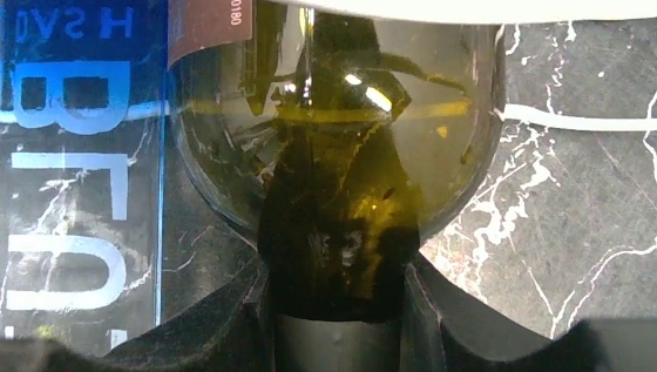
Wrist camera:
Pixel (x=187, y=352) and pixel (x=175, y=232): which of them is farther from the lens?

Pixel (x=175, y=232) sits farther back.

Say which is more distant from the camera: pixel (x=499, y=82) or pixel (x=194, y=207).

Pixel (x=194, y=207) is the more distant one.

Please compute the straight-line distance between pixel (x=194, y=207) and pixel (x=444, y=292).

Around 9.2 cm, point to point.

Report the depth value at pixel (x=444, y=292).

10.0 cm from the camera.

Let me know the depth of pixel (x=439, y=59).

Pixel (x=439, y=59) sits about 9.6 cm away.

Work out how far pixel (x=22, y=291) is from the camera's viewpoint.

13.9 cm, roughly.

Could you tell me how far apart pixel (x=439, y=59) and pixel (x=175, y=232) really are?

Close to 10.3 cm.

